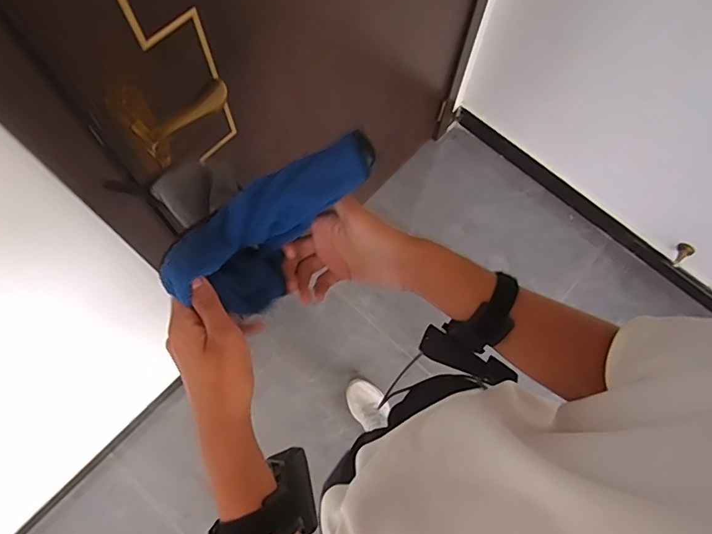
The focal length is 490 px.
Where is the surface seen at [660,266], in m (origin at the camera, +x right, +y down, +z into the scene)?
(1.095, -0.003, 1.756)

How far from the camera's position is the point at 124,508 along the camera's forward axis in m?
1.436

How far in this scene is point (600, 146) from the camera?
154.1 cm

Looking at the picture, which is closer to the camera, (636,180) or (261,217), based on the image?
(261,217)

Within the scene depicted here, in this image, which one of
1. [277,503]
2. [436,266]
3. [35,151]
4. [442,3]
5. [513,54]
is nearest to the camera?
[277,503]

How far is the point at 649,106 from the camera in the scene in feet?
3.966

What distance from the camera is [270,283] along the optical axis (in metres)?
0.452

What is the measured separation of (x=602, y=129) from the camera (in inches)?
56.72

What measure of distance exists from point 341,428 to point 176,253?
1.240 meters

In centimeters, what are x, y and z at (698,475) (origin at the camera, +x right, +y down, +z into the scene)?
(15.9, 9.7, 22.7)

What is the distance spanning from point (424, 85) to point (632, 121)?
0.665 meters

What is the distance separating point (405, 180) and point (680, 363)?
1.535 m

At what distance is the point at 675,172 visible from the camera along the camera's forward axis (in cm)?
138.7

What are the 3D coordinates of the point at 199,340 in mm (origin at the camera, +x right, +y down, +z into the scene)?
(-125, 58, 394)

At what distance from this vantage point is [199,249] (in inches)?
16.12

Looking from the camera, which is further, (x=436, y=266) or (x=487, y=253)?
(x=487, y=253)

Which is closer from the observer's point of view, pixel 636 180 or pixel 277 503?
pixel 277 503

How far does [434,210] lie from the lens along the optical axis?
1840 mm

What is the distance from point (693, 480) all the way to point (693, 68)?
1.070m

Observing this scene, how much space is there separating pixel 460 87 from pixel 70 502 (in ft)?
6.050

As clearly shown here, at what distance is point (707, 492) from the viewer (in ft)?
0.712

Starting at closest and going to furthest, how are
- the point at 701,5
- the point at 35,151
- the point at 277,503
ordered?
the point at 277,503, the point at 35,151, the point at 701,5

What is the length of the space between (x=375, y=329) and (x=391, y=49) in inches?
35.07
